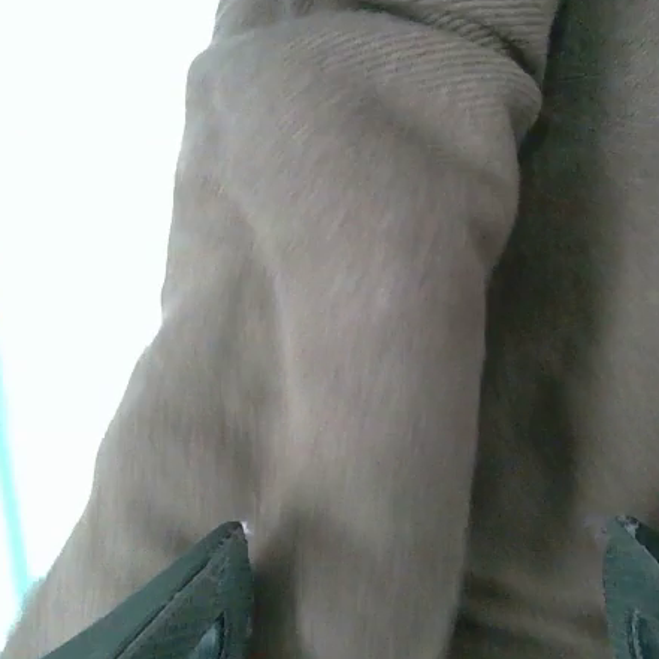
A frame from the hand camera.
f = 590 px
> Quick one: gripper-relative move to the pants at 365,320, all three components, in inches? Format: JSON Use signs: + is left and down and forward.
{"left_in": 0.4, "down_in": -1.2, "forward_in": 0.8}
